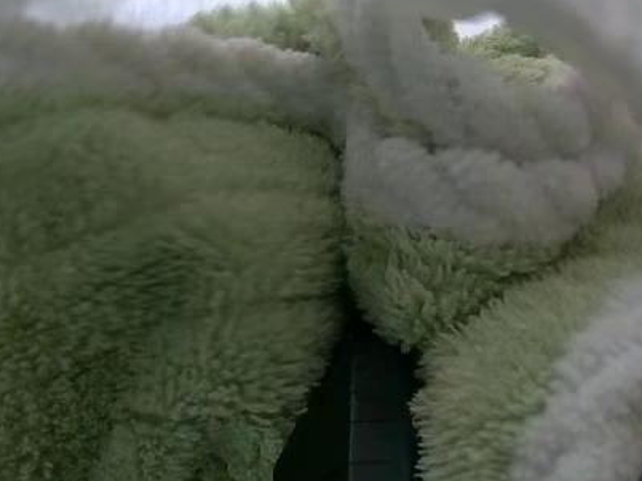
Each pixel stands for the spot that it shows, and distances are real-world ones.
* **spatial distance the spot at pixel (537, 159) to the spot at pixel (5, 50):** 0.06 m
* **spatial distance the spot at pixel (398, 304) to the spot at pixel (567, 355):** 0.02 m
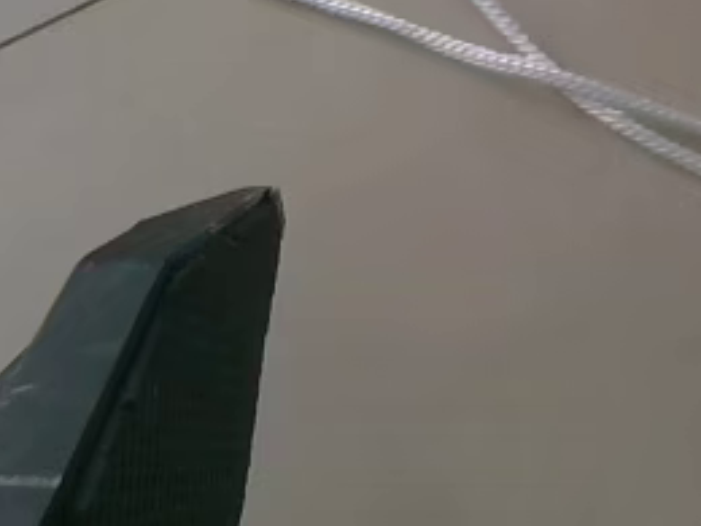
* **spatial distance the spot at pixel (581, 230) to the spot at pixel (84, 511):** 0.13 m
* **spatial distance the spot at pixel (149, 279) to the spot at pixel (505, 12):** 0.15 m
